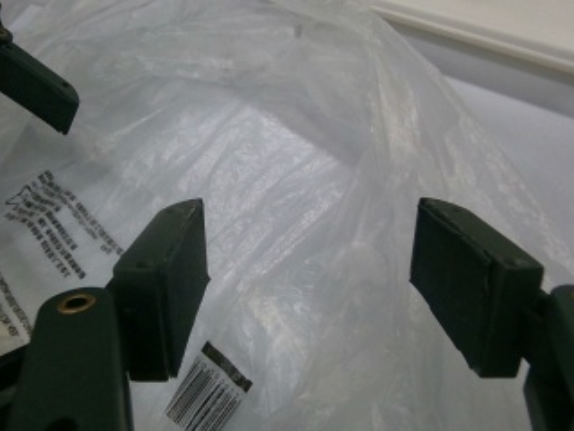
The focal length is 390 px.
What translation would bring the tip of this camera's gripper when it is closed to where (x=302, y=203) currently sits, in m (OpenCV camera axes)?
(-0.002, -0.012, 0.067)

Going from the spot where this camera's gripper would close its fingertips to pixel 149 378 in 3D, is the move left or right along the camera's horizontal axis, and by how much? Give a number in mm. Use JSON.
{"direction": "left", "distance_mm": 35}

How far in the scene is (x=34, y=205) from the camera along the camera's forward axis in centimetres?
21.3

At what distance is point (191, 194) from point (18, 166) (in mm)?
110

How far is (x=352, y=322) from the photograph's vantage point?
0.14 metres

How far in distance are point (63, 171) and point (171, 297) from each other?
18.8 cm

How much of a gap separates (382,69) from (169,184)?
120 millimetres

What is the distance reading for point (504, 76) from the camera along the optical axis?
0.19m

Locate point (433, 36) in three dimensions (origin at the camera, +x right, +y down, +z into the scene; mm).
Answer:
(80, -97, 211)

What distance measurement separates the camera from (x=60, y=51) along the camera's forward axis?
9.28 inches

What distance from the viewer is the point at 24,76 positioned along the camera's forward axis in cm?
17.9

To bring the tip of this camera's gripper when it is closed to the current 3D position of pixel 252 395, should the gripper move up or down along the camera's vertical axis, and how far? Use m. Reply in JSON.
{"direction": "down", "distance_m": 0.058}

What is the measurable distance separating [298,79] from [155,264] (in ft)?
0.53

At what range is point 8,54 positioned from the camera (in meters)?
0.17

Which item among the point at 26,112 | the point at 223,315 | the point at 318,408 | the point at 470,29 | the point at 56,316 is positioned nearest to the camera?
the point at 56,316

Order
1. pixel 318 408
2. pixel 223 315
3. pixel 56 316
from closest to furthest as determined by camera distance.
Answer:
pixel 56 316 < pixel 318 408 < pixel 223 315

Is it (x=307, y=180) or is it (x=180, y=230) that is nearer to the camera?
(x=180, y=230)

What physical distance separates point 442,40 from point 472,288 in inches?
7.10

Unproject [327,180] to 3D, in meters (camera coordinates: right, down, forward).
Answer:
(0.019, -0.016, 0.183)

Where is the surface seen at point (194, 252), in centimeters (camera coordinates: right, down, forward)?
(-2.1, 0.8, 8.9)

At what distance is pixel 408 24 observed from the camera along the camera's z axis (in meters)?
0.20

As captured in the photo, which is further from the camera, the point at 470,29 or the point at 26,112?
the point at 26,112

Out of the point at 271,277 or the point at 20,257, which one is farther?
the point at 20,257

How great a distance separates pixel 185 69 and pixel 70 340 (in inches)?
7.34

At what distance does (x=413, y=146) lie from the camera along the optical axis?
13.6 cm

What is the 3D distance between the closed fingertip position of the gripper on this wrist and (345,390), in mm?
56

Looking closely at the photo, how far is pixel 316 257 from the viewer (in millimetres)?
163
